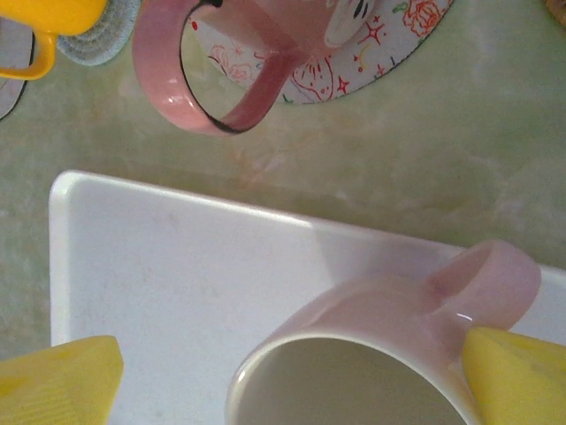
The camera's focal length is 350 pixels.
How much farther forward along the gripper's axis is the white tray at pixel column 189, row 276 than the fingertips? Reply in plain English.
Looks like 13.7 centimeters.
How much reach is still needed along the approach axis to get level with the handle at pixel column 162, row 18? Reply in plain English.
4.1 centimeters or so.
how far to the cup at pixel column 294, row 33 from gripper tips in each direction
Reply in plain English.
Go 0.2 centimeters right, 8.0 centimeters up and 9.2 centimeters forward.
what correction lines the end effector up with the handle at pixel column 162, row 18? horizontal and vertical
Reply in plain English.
3.7 centimeters left and 8.2 centimeters up, then it's aligned.
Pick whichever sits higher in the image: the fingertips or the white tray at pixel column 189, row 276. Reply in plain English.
In the image, the white tray at pixel column 189, row 276 appears higher than the fingertips.
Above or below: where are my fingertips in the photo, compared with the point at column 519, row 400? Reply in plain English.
The fingertips appear above the point at column 519, row 400 in the photo.
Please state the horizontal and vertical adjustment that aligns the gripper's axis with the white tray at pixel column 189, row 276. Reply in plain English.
The sideways and vertical offset from the gripper's axis to the white tray at pixel column 189, row 276 is 7.1 centimeters left and 7.3 centimeters down.
